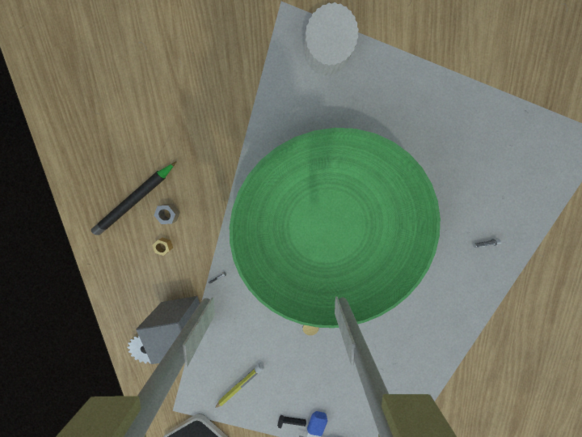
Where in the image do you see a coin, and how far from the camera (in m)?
(309, 330), 0.264 m

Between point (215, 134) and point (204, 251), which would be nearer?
point (215, 134)

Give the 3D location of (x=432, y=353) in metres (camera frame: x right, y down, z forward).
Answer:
(0.181, 0.172, 0.274)

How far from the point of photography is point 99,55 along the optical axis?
194 millimetres

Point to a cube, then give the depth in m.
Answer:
(165,326), 0.212 m

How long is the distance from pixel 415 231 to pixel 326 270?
98mm

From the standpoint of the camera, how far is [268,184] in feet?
0.660

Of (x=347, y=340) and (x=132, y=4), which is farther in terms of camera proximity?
(x=132, y=4)

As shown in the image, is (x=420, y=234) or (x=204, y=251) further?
(x=204, y=251)

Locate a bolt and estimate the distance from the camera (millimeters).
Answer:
[218, 277], 244 millimeters

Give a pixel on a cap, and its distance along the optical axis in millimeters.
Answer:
(330, 38), 171 millimeters

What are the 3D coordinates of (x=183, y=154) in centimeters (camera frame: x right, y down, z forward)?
(-10.7, -6.4, 21.5)

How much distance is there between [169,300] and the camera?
257 millimetres

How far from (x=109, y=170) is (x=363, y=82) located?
26.3cm

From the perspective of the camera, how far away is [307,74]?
0.196m

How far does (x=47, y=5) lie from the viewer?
18.4 centimetres

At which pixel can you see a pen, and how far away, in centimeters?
[132,200], 21.7 centimeters

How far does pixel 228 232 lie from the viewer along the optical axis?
235 millimetres

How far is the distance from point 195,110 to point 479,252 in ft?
1.098

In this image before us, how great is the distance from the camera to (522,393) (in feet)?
0.955

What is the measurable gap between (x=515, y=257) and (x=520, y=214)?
50mm

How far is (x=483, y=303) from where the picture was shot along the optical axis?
256 millimetres

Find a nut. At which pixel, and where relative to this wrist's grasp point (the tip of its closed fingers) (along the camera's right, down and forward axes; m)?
(163, 217), offset (-0.123, -0.058, 0.085)
